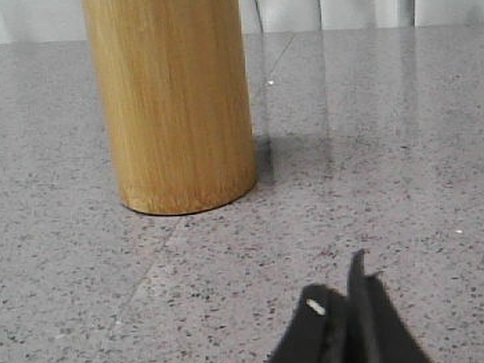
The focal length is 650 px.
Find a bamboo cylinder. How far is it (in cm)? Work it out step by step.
Pixel: (170, 83)
Endpoints: (100, 92), (244, 75)
Span in pixels = sqrt((244 - 100)**2 + (92 - 75)**2) = 145 px
Actual span ~ 7.6 cm
Distance = focal length * actual span / span in pixels = 650 * 7.6 / 145 = 34.1 cm
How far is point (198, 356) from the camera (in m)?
0.253
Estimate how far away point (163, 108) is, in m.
0.336
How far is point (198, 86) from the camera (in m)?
0.337
